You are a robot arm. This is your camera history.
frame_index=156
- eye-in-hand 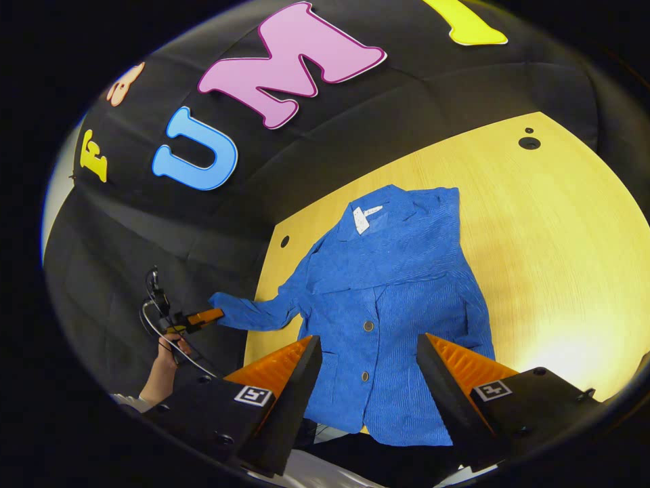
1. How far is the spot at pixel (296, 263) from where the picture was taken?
about 0.689 m
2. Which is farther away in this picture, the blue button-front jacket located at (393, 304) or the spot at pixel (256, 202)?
the spot at pixel (256, 202)
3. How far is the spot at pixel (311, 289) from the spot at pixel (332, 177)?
about 0.399 m
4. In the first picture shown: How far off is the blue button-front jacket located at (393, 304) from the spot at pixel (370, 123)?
about 0.472 m
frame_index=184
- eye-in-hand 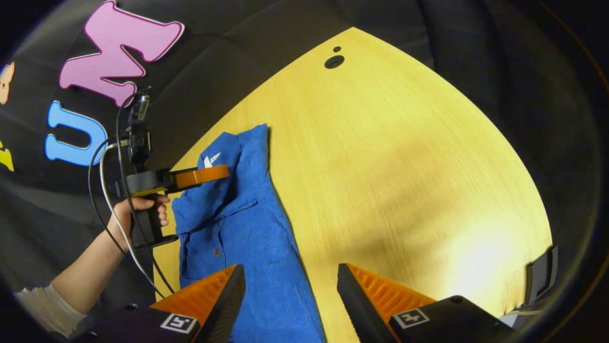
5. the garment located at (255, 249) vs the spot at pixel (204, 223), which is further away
the spot at pixel (204, 223)
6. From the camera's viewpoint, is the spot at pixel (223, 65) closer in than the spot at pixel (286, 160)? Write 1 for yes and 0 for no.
0
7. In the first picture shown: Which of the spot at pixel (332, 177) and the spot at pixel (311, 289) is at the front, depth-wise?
the spot at pixel (311, 289)
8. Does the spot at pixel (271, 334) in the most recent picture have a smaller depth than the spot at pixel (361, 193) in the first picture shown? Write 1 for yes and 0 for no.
1
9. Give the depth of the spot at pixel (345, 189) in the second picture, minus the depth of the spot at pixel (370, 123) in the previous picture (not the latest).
-0.140 m
